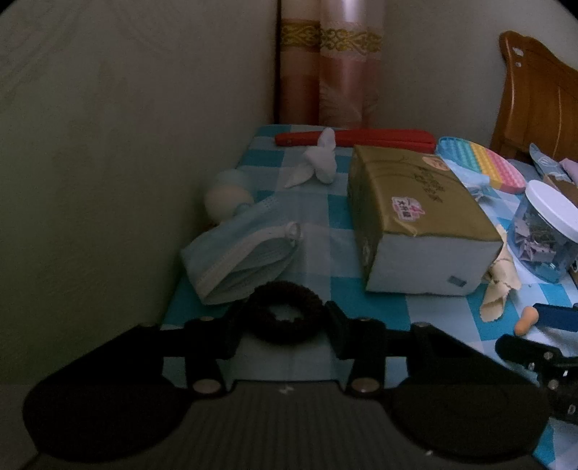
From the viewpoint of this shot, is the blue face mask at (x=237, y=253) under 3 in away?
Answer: No
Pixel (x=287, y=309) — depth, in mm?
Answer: Approx. 150 mm
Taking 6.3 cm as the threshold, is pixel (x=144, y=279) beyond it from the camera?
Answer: Yes
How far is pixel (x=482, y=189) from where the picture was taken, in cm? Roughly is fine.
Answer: Approx. 27 cm
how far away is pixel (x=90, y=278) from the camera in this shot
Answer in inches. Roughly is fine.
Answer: Approx. 4 in
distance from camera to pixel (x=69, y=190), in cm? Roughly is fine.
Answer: Approx. 8 cm
